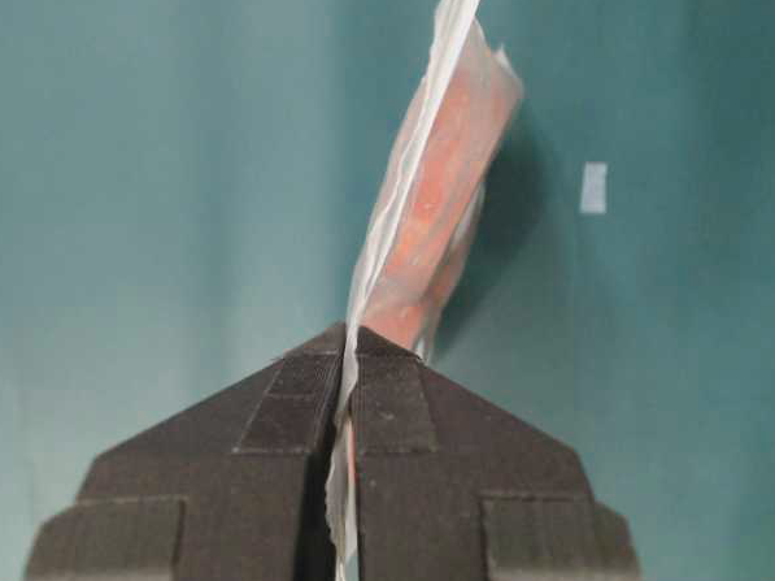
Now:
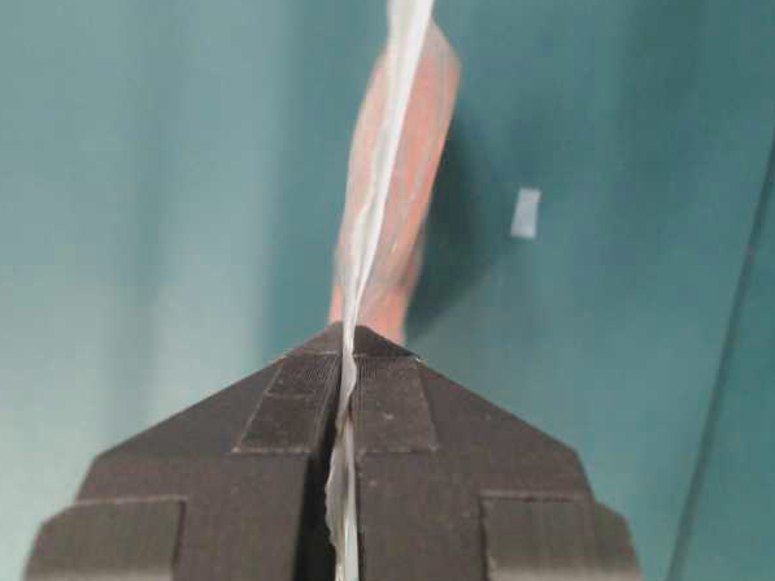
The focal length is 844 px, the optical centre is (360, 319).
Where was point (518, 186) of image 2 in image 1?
[583, 163]
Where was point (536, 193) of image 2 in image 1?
[603, 166]
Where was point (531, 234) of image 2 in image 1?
[602, 210]
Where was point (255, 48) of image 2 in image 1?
[302, 52]
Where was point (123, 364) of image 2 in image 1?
[202, 380]
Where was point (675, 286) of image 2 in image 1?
[762, 249]
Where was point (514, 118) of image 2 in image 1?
[572, 92]
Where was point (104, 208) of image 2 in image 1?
[170, 227]
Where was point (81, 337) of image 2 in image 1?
[159, 357]
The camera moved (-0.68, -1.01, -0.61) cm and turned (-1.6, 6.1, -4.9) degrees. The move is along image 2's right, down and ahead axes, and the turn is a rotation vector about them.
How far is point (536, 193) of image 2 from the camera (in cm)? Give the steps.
In image 1: (603, 166)
Lens distortion: small
Corrected for the turn = (603, 166) rotated by (1.6, -6.1, 4.9) degrees = (522, 163)
Shift in y = 163 - 193 = -30 px
Pixels from centre = 163 - 319 = -156 px
Depth = (focal length × move down - pixels from centre × move ahead) / shift = (844 × (-1.01) - (-156) × (-0.61)) / (-30) = (-852.44 - 95.16) / (-30) = -947.6 / (-30) = 31.6 cm
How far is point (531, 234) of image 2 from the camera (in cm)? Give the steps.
In image 1: (602, 210)
Lens distortion: small
Corrected for the turn = (602, 210) rotated by (1.6, -6.1, 4.9) degrees = (517, 206)
Shift in y = 206 - 234 = -28 px
Pixels from centre = 206 - 319 = -113 px
Depth = (focal length × move down - pixels from centre × move ahead) / shift = (844 × (-1.01) - (-113) × (-0.61)) / (-28) = (-852.44 - 68.93) / (-28) = -921.37 / (-28) = 32.9 cm
